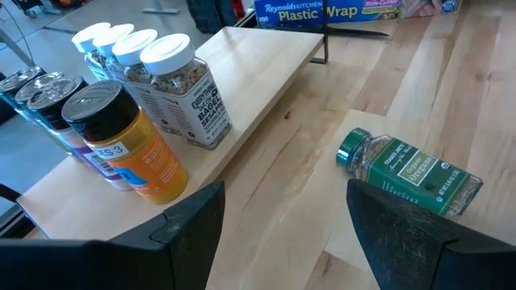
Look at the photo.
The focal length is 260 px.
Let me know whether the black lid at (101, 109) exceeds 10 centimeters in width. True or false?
False.
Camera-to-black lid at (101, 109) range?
Approximately 16.8 centimeters.
